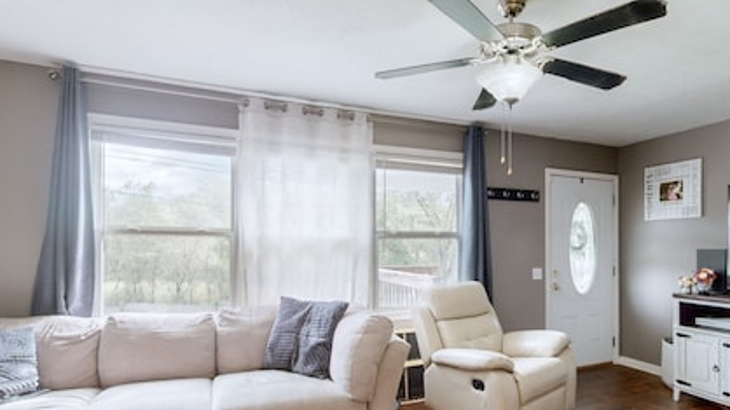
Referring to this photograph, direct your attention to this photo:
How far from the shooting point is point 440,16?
2115 millimetres

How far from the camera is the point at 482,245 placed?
367cm

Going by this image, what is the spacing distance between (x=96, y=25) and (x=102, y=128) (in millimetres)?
851

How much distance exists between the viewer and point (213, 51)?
106 inches

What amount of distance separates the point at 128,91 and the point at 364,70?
164 centimetres

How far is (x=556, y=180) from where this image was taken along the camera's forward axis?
13.6 ft

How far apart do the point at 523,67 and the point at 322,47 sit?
3.95 feet

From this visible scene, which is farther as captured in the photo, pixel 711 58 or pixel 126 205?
pixel 126 205

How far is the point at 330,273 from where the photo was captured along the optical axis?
11.0ft

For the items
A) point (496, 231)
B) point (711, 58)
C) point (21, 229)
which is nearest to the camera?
point (711, 58)

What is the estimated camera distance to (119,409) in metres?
2.03

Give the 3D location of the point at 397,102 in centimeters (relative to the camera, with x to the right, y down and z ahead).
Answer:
(29, -79, 340)

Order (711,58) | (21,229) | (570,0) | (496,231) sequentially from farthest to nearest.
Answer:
(496,231), (21,229), (711,58), (570,0)

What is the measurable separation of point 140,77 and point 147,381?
6.50 ft

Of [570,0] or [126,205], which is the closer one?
[570,0]

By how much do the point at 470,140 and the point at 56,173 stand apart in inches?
120

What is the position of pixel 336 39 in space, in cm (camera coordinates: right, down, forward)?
(-13, -89, 244)

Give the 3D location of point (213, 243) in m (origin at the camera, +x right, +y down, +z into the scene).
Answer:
(-1.08, 0.30, 3.26)

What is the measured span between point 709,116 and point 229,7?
12.2 ft

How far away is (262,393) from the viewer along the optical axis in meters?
2.16

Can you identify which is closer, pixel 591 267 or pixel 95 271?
pixel 95 271

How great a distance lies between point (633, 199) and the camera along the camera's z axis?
4.19 m

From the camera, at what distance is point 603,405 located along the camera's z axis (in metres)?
3.00
